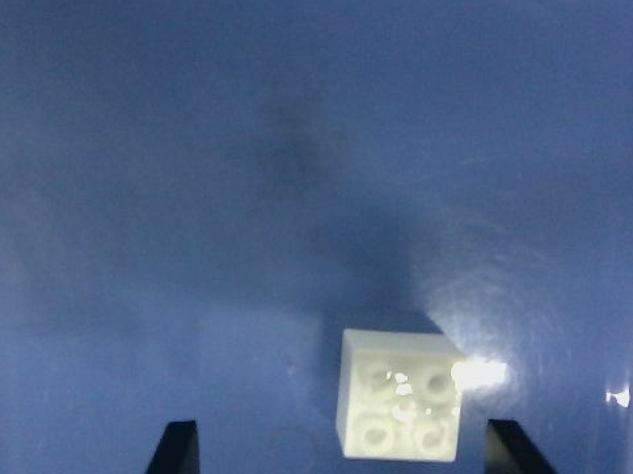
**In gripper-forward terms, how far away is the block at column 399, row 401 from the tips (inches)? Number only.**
0.6

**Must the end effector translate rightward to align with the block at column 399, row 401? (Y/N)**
Y

